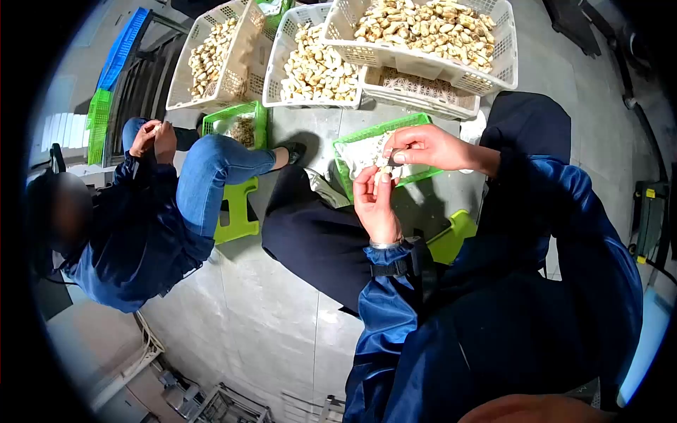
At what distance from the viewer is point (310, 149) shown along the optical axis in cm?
81.1

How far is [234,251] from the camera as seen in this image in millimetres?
964

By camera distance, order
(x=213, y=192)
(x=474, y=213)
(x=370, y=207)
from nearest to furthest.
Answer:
(x=370, y=207)
(x=213, y=192)
(x=474, y=213)

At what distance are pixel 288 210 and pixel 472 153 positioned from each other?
0.303 meters

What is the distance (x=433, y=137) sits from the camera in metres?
0.275

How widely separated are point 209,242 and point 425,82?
2.985ft

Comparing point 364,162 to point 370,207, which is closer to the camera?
point 370,207

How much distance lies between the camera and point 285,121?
82.4 cm

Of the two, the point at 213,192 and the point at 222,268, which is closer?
the point at 213,192

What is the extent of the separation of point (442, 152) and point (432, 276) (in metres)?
0.246

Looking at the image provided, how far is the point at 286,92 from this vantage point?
2.304ft

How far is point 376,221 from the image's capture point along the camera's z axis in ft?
1.110

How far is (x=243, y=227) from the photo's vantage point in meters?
0.817

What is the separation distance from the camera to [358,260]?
1.194 feet

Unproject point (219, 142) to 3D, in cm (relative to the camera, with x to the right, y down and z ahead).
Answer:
(-28.9, -14.7, 38.4)

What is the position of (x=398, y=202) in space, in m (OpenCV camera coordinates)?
(0.165, -0.032, 0.799)

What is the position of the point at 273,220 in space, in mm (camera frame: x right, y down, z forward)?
(-136, 15, 348)

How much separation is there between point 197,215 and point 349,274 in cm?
40.8

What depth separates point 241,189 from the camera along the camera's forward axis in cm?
78.5

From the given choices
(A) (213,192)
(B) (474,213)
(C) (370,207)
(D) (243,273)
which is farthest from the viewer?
(D) (243,273)

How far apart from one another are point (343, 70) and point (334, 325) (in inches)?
42.38

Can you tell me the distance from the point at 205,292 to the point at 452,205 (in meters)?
1.414

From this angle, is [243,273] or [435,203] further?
[243,273]
